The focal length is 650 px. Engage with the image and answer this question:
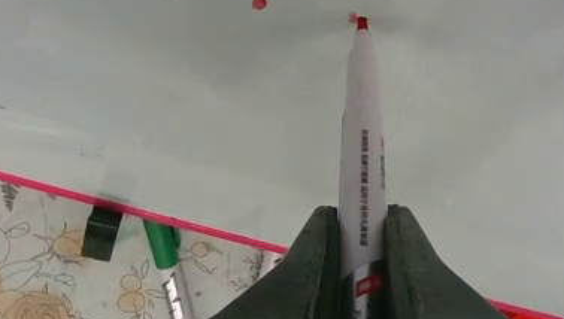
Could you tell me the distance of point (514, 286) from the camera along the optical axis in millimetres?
303

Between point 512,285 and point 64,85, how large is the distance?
0.712 feet

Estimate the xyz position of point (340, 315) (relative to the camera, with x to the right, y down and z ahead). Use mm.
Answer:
(10, 26, 109)

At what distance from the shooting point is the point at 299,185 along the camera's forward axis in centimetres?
25.7

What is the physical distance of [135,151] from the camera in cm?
25.6

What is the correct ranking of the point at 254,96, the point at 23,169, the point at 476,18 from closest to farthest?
the point at 476,18, the point at 254,96, the point at 23,169

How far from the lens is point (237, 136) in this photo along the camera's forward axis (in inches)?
9.30

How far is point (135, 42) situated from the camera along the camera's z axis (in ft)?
0.667

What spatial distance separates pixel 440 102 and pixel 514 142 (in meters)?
0.032

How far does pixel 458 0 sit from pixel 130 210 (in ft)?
0.605

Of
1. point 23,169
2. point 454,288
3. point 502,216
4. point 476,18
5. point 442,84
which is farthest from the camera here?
point 23,169

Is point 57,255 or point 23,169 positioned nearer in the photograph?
point 23,169

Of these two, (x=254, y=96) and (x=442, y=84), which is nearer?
(x=442, y=84)

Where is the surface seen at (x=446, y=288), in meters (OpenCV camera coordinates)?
(0.024, 0.019, 0.092)

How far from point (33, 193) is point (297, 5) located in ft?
0.618

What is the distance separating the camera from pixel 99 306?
1.081 ft

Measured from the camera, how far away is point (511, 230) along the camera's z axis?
26.0cm

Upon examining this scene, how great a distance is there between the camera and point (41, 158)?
27.2 centimetres

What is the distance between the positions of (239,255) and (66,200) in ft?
0.281

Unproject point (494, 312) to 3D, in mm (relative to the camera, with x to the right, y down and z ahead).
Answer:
(28, 20, 82)

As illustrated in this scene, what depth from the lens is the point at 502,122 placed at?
20.3cm

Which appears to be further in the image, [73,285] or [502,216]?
[73,285]
